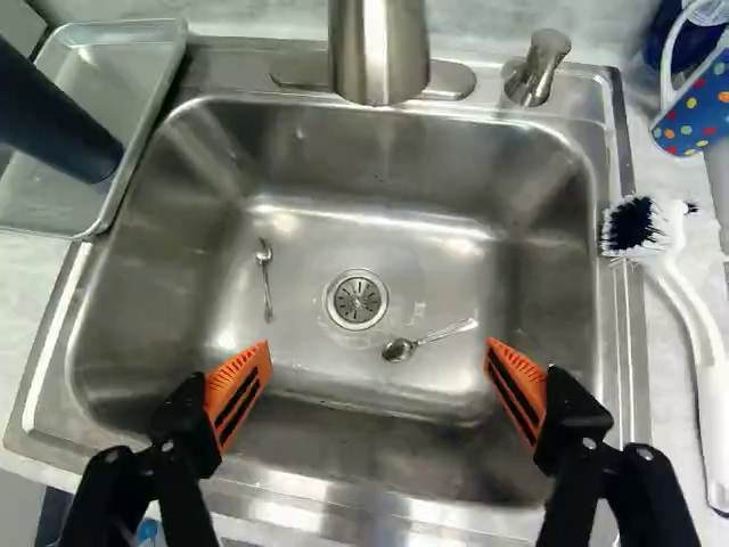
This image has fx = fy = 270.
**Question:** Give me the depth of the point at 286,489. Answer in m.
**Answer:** 0.243 metres

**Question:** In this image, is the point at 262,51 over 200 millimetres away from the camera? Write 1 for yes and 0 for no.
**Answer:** 1

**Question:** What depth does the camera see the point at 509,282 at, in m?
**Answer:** 0.431 metres

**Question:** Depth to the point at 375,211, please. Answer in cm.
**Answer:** 50.8 centimetres

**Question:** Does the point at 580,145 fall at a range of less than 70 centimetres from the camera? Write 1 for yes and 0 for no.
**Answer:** 1

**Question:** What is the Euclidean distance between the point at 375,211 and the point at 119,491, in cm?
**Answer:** 47.3 centimetres

